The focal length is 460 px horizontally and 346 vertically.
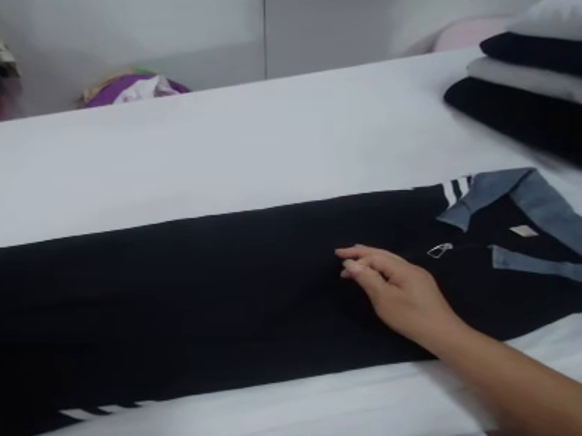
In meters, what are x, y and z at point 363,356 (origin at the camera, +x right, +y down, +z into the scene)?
(0.063, 0.173, 0.439)

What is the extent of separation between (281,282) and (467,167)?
0.37m

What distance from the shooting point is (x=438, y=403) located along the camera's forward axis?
1.336 ft

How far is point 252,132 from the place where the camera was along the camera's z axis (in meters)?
0.79

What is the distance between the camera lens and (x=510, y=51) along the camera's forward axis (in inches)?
29.17

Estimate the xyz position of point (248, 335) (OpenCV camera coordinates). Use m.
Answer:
(-0.044, 0.151, 0.432)

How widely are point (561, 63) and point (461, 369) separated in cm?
53.8

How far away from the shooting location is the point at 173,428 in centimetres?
36.6

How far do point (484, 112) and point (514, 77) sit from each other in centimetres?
8.3

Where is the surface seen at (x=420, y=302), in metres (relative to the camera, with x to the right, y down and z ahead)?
(0.105, 0.098, 0.414)

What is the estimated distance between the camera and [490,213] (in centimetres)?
61.5

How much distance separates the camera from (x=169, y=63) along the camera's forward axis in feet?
4.61

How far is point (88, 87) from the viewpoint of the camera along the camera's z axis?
4.296 ft

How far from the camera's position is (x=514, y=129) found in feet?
2.51

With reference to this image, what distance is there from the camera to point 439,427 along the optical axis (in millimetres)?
396
